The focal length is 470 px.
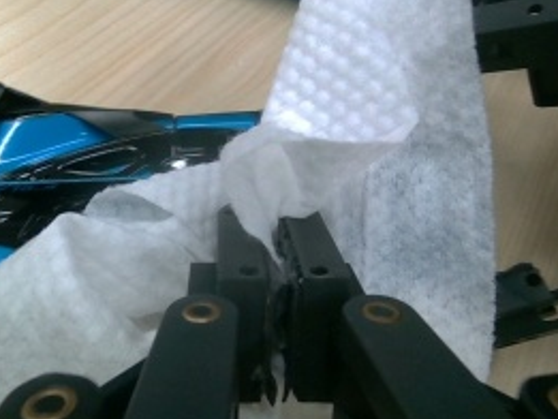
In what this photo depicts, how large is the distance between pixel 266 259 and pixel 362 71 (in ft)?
0.14

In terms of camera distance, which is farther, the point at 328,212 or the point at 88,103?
the point at 88,103

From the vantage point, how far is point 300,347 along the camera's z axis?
78 mm

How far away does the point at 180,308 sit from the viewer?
7.0 centimetres

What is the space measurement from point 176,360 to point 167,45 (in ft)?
0.52

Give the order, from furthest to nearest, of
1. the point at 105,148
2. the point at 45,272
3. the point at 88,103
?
the point at 88,103
the point at 105,148
the point at 45,272

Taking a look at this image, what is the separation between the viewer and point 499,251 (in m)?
0.17

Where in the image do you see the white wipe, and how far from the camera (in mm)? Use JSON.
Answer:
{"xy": [364, 154], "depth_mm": 96}

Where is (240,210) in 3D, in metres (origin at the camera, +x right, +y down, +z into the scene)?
(-0.008, 0.000, 0.096)

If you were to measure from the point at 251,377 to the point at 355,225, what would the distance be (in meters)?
0.04

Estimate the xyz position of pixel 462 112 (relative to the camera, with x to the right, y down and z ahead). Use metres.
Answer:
(0.035, -0.019, 0.095)

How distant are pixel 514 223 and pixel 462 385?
13.0cm

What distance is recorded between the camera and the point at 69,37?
0.18 meters

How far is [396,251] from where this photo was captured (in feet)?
0.32

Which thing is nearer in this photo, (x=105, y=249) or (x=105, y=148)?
(x=105, y=249)

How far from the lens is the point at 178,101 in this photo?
172 mm

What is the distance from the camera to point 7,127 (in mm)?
115

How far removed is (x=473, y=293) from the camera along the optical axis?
9.5 cm
